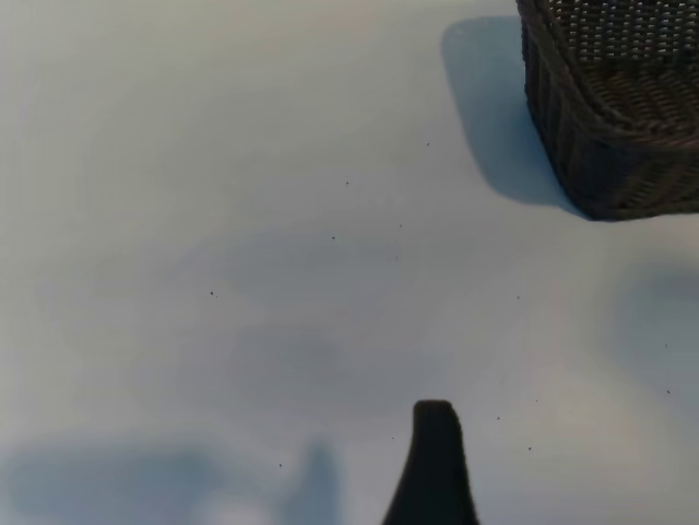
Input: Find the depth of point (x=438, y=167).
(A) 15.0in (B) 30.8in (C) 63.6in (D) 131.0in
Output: A
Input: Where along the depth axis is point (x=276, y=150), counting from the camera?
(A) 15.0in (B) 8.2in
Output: A
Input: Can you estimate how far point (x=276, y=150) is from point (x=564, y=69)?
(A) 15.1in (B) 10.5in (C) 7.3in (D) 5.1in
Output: C
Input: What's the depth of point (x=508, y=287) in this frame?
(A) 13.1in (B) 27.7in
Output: A
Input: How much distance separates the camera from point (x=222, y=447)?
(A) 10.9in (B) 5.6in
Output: A
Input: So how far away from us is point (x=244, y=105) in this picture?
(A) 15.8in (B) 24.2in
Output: A
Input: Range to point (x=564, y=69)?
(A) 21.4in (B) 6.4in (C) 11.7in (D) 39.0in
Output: C
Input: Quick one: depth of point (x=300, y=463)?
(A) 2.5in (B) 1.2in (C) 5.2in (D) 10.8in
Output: D
